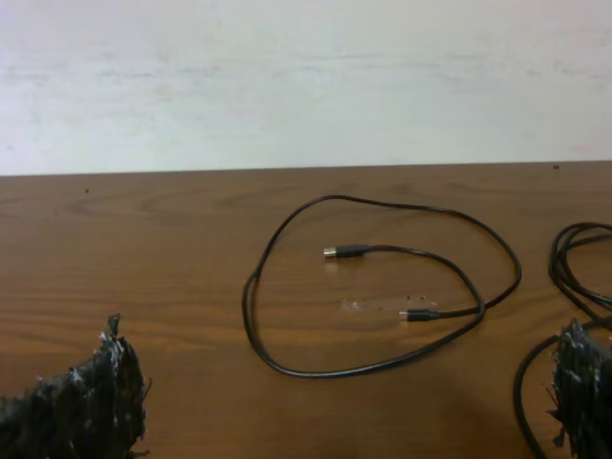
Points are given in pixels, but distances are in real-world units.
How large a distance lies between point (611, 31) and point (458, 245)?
383 mm

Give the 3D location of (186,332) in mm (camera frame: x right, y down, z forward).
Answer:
(-96, 83, 346)

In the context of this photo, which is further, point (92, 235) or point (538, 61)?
point (538, 61)

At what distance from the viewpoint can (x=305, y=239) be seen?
0.452 meters

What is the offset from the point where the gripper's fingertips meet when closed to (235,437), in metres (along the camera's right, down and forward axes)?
(-0.052, 0.096, 0.168)

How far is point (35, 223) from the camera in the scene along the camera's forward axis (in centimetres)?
52.3

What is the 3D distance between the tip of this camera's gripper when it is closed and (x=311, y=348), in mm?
232

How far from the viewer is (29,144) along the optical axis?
618 mm

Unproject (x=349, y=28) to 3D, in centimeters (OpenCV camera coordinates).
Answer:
(5.7, -25.7, 52.2)

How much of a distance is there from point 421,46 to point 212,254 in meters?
0.375

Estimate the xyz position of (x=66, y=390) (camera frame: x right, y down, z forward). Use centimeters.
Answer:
(-4.3, 2.9, 7.8)

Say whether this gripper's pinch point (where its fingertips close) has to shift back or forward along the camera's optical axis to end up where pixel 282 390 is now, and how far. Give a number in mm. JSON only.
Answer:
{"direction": "forward", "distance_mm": 194}

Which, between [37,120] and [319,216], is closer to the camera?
[319,216]

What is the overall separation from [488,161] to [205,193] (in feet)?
1.361

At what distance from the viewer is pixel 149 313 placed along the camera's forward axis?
370mm

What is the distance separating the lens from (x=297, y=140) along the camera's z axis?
600 millimetres

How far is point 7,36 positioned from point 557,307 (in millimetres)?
694

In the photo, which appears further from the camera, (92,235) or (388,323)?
(92,235)

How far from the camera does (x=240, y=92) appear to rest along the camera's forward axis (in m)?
0.568

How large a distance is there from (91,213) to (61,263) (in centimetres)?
10.7

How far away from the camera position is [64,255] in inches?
18.00

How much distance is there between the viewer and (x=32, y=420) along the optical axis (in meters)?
0.070

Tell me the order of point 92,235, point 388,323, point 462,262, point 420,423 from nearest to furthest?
point 420,423, point 388,323, point 462,262, point 92,235

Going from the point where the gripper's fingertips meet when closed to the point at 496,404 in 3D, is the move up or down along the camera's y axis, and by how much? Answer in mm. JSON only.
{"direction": "down", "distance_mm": 82}

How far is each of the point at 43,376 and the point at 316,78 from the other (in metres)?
0.441

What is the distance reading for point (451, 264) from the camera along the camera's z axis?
389mm

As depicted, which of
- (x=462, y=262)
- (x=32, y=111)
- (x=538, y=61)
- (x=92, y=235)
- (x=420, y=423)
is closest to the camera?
(x=420, y=423)
